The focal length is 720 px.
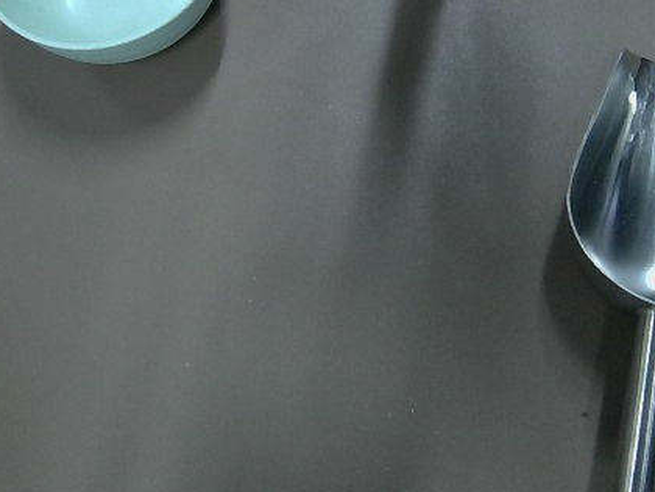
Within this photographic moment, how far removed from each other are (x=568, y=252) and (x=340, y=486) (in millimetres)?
159

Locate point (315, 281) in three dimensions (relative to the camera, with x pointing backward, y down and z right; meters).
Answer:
(-0.369, 0.018, -0.006)

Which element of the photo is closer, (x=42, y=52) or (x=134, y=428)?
(x=134, y=428)

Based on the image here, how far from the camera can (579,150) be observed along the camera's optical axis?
0.34m

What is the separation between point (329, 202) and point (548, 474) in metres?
0.17

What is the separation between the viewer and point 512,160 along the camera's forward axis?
14.86 inches

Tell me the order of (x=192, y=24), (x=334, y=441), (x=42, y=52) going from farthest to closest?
1. (x=42, y=52)
2. (x=192, y=24)
3. (x=334, y=441)

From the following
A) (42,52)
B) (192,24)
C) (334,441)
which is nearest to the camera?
(334,441)

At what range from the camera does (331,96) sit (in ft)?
1.28

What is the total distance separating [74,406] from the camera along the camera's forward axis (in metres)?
0.36

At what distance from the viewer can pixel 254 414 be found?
1.168ft

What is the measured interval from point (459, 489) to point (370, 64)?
22.1cm

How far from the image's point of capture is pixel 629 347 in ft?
1.16

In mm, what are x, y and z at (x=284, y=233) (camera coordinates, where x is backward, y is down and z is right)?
(-376, -7, -22)

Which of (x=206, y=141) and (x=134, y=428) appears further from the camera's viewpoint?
(x=206, y=141)

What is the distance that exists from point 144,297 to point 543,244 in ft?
0.67

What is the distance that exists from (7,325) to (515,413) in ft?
0.85

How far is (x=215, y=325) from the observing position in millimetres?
367

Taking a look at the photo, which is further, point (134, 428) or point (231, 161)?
point (231, 161)

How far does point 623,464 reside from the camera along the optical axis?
296 millimetres

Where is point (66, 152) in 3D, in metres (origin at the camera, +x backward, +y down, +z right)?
(-0.394, -0.052, -0.145)

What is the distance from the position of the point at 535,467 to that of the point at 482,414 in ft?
0.11

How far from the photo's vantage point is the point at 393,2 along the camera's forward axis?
15.85 inches
